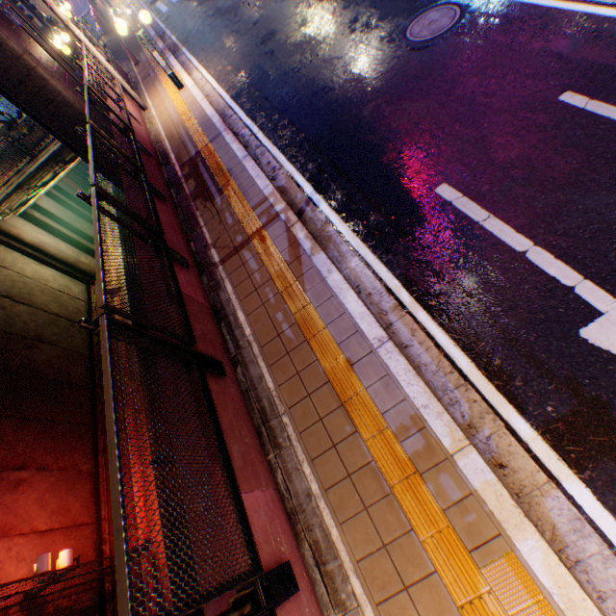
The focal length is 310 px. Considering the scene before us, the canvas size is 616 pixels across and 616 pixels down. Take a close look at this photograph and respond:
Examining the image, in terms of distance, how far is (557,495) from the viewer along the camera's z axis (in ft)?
9.24

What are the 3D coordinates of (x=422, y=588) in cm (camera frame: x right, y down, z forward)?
(103, 255, 279)

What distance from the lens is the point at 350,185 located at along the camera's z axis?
5559 millimetres

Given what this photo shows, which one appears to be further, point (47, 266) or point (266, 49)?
point (47, 266)

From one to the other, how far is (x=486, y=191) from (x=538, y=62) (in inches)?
102

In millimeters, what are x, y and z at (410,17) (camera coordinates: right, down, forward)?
(2302, -6518, 6918)

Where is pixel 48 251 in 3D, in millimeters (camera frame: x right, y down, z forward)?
(-14712, -3194, 17469)

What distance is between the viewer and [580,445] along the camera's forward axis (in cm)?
290

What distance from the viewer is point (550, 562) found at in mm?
2531

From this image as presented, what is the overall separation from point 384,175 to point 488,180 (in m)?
1.61

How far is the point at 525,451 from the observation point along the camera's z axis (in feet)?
9.96

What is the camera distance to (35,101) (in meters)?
10.4

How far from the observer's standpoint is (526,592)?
2.51m

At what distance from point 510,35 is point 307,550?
8461 mm

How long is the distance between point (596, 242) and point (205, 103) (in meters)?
10.1

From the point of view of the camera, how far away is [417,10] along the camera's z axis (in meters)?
6.93

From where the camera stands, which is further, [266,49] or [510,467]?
[266,49]

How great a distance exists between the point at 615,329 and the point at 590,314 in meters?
0.24

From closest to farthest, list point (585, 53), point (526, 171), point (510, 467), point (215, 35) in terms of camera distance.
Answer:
point (510, 467) → point (526, 171) → point (585, 53) → point (215, 35)

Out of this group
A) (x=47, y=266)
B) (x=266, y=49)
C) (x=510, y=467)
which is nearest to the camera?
(x=510, y=467)

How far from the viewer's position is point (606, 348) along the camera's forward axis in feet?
10.2

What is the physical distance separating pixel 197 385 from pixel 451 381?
2943 millimetres

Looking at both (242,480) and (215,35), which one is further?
(215,35)
